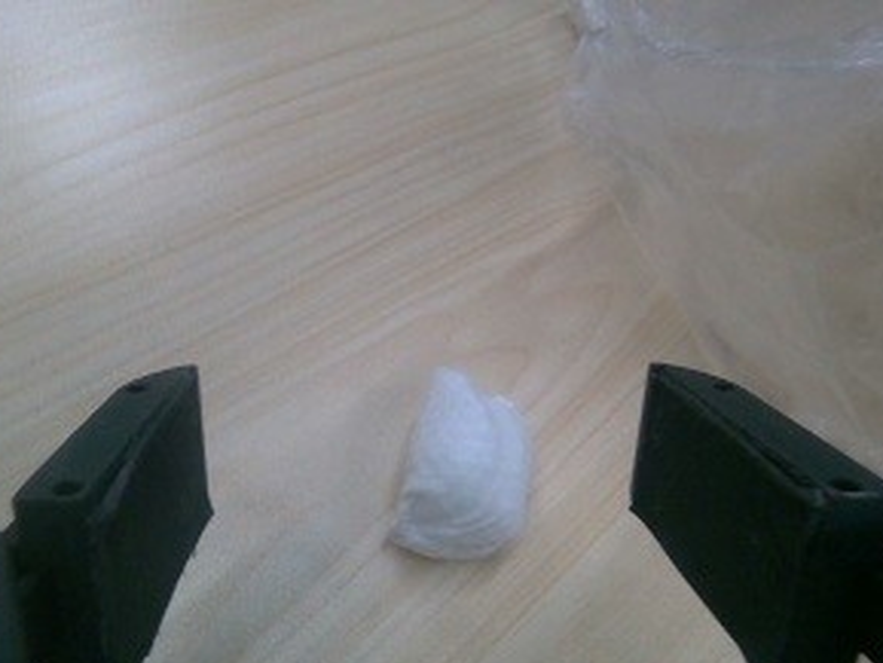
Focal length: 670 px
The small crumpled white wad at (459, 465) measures 29 millimetres across.
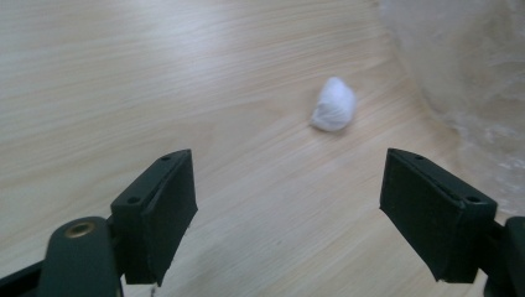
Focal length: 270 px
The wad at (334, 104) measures 27 millimetres across.
